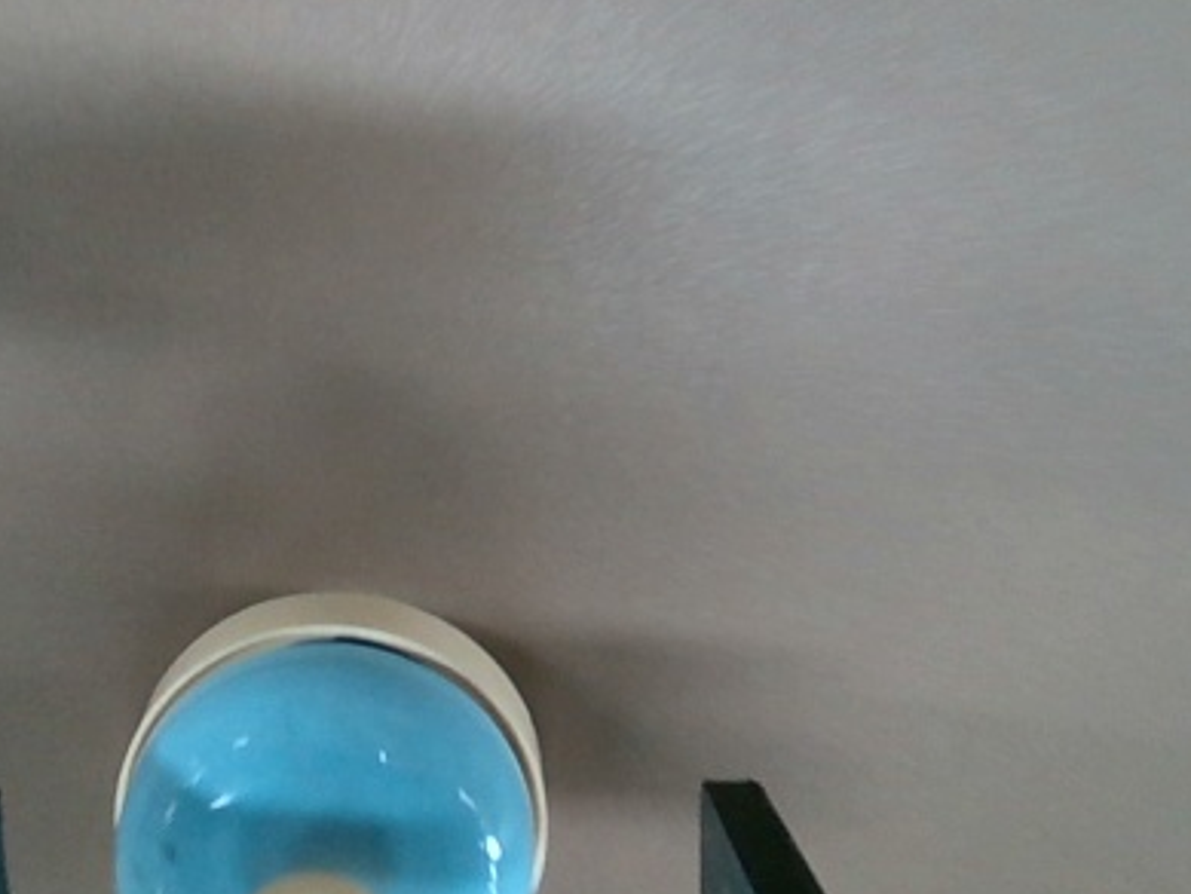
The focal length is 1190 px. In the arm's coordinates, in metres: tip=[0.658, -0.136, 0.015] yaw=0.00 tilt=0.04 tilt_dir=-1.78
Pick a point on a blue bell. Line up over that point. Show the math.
Blue bell: pixel (329, 828)
Going straight down, the gripper lands at: (350, 806)
Offset right in the picture ≈ -0.001 m
Offset up in the picture ≈ 0.008 m
Picture right, in the arm's axes = (cos(yaw), sin(yaw)) = (cos(0.00), sin(0.00)) = (1.000, 0.000)
Picture up, in the arm's axes = (-sin(yaw), cos(yaw)) = (0.000, 1.000)
Move = offset right · picture right + offset up · picture up = -0.001 · (1.000, 0.000) + 0.008 · (0.000, 1.000) = (-0.001, 0.008) m
Goal = tip + move = (0.658, -0.136) + (-0.001, 0.008) = (0.657, -0.128) m
Distance to move = √((-0.001)² + 0.008²) = 0.008 m
Lined up to begin with (within 0.02 m)? 0.008 < 0.02, so yes
